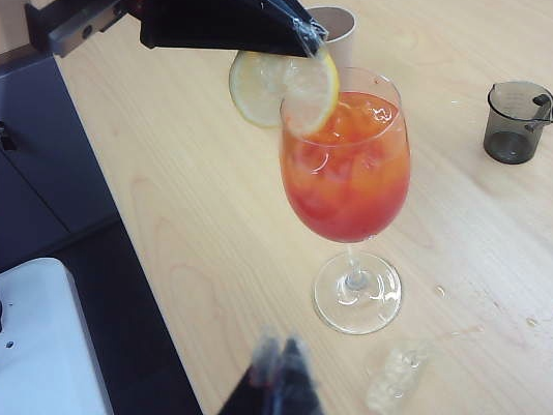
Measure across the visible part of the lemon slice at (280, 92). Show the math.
True span ≈ 5.9 cm
Edges: (231, 94), (338, 90)
Apparent span = √((338 − 231)² + (94 − 90)²) = 107 px
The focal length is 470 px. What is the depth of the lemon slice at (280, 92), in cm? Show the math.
Depth = focal length × true span / apparent span = 470 × 5.9 / 107 = 25.9 cm
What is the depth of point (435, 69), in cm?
57.9
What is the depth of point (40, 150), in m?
1.082
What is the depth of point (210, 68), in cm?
62.6
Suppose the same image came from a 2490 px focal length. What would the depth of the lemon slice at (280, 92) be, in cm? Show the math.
Depth = focal length × true span / apparent span = 2490 × 5.9 / 107 = 137.3 cm
